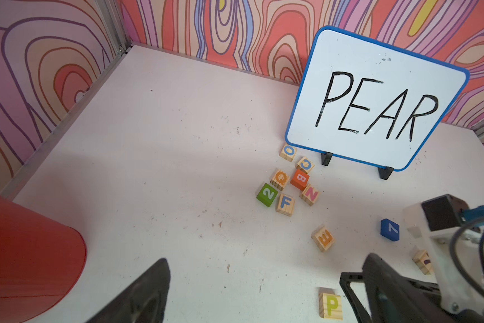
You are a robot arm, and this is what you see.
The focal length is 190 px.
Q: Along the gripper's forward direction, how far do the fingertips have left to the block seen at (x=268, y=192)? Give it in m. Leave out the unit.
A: 0.227
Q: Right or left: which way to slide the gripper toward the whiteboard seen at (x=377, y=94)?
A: right
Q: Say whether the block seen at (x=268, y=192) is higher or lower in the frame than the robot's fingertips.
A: higher
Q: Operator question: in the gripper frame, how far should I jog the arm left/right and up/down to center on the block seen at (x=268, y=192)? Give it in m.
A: 0.017 to the right; 0.115 down
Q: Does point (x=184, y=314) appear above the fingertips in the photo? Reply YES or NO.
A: NO
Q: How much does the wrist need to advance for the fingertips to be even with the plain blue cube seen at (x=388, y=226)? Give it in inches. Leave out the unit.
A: 8.5
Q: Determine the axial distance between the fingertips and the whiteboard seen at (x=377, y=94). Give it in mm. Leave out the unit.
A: 318
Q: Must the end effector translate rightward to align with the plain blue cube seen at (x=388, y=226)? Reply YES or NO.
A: YES
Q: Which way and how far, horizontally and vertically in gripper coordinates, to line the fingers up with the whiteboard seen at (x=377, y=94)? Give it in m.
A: 0.230 to the right; 0.037 up
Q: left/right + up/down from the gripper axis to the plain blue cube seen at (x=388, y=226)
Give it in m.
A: 0.257 to the right; 0.182 down
